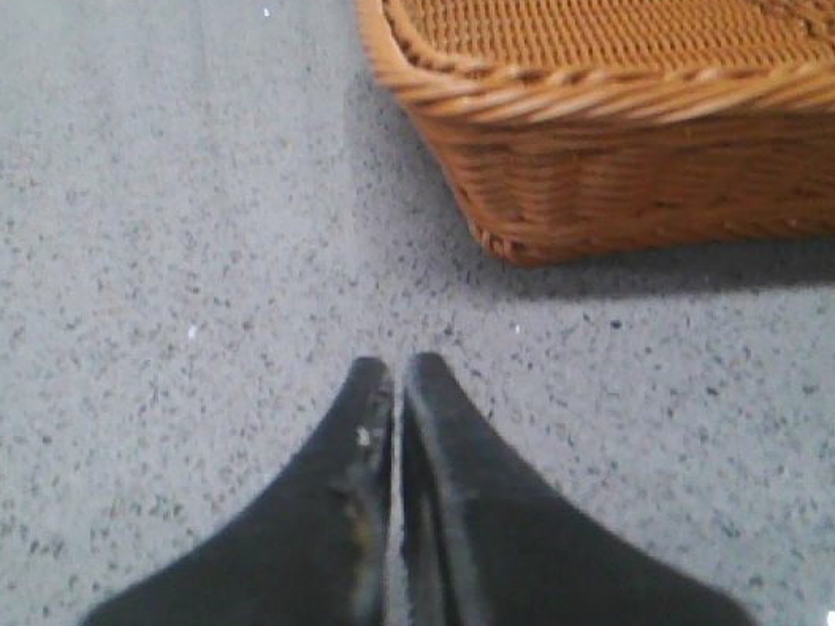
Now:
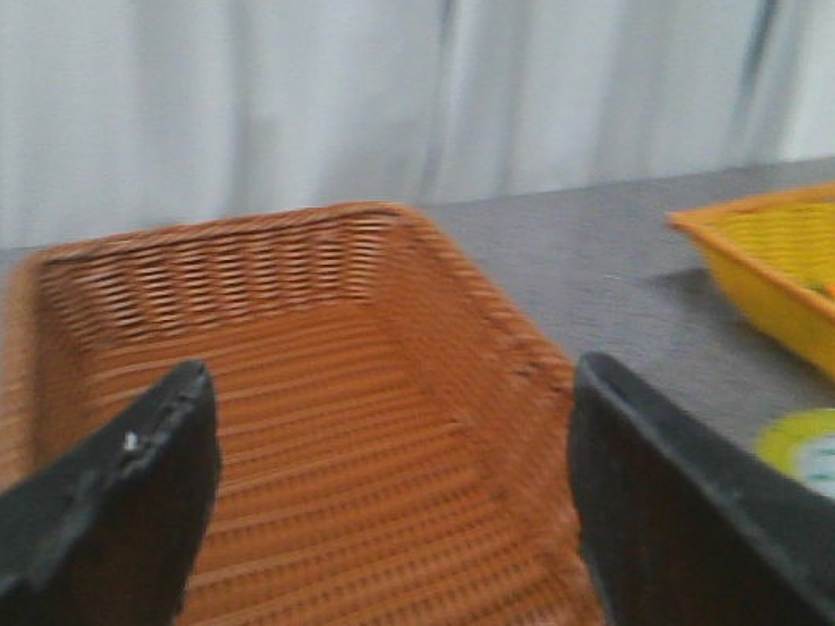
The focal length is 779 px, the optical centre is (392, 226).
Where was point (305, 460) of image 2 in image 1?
[623, 41]
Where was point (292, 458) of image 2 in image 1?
[609, 39]
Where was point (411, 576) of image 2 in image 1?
hidden
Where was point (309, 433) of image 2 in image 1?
[626, 26]
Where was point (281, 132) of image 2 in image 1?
out of view
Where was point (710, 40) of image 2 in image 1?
out of view
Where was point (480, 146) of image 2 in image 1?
out of view
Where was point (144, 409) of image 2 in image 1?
on the gripper
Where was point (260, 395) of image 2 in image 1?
[570, 4]
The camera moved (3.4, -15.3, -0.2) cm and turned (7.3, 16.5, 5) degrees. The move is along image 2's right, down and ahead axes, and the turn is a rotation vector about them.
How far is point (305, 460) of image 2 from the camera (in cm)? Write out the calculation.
Match in image 1: (623, 41)
Lens distortion: small
Without the rotation = (623, 41) rotated by (-7.3, -16.5, -5) degrees = (378, 140)
Shift in y = 140 - 460 = -320 px
Pixels from centre = 140 - 226 = -86 px
Depth = (focal length × move down - pixels from centre × move ahead) / shift = (779 × (-15.3) - (-86) × (-0.2)) / (-320) = (-11918.7 - 17.2) / (-320) = -11935.9 / (-320) = 37.3 cm
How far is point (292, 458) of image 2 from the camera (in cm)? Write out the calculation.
Match in image 1: (609, 39)
Lens distortion: small
Without the rotation = (609, 39) rotated by (-7.3, -16.5, -5) degrees = (365, 139)
Shift in y = 139 - 458 = -319 px
Pixels from centre = 139 - 226 = -87 px
Depth = (focal length × move down - pixels from centre × move ahead) / shift = (779 × (-15.3) - (-87) × (-0.2)) / (-319) = (-11918.7 - 17.4) / (-319) = -11936.1 / (-319) = 37.4 cm
